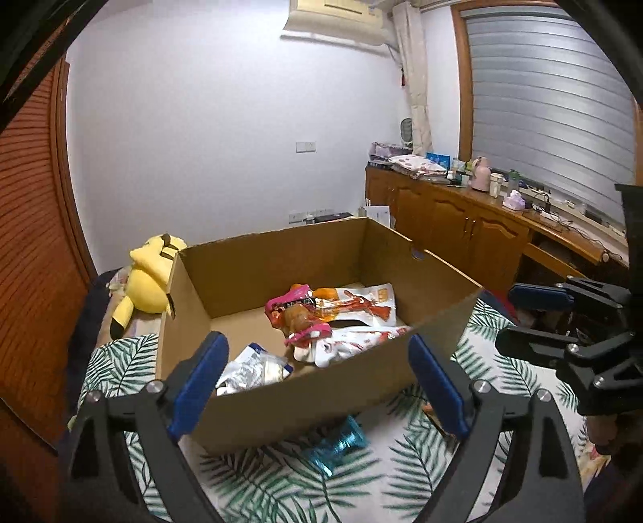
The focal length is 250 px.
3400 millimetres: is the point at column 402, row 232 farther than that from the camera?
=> nope
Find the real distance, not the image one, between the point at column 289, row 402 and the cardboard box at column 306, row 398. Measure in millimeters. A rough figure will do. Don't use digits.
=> thirteen millimetres
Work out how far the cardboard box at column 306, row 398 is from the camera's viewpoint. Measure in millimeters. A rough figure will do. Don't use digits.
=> one hundred sixty-five millimetres
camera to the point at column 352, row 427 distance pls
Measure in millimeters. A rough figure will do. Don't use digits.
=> two hundred three millimetres
